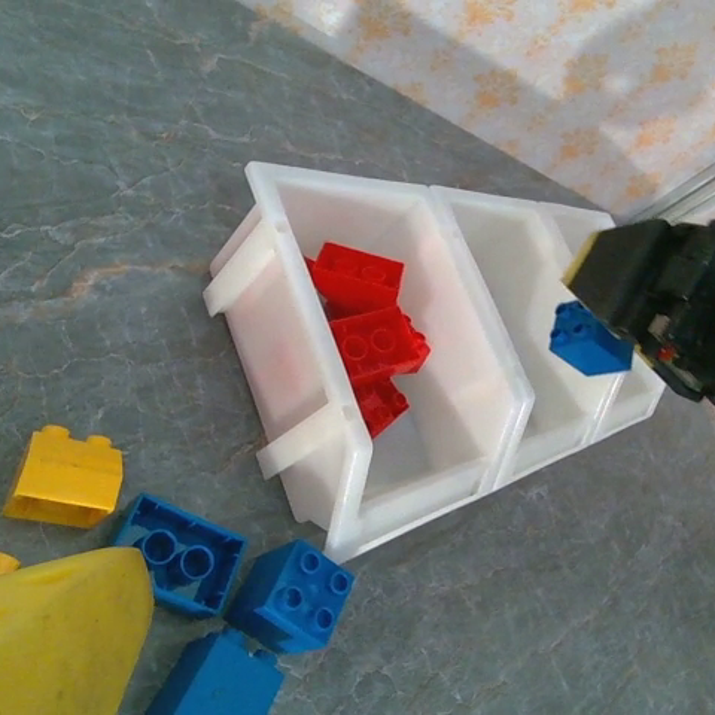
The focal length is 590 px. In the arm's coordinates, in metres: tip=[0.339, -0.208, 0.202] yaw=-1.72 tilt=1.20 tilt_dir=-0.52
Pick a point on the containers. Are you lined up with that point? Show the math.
Containers: pixel (335, 182)
Spot straight below the gripper: (91, 676)
Offset right in the image ≈ 0.028 m
Offset up in the image ≈ 0.217 m
Image right, in the arm's axes = (cos(yaw), sin(yaw)) = (cos(-1.72), sin(-1.72)) = (-0.149, -0.989)
Image up, in the arm's axes = (-sin(yaw), cos(yaw)) = (0.989, -0.149)
Move = offset right × image right + offset up × image up = 0.028 × (-0.149, -0.989) + 0.217 × (0.989, -0.149) = (0.210, -0.060) m
Target = tip + move = (0.339, -0.208) + (0.210, -0.060) = (0.549, -0.268) m
Length of the move = √(0.210² + (-0.060)²) = 0.218 m
Lined up (within 0.02 m)? 0.218 ≥ 0.02, so no
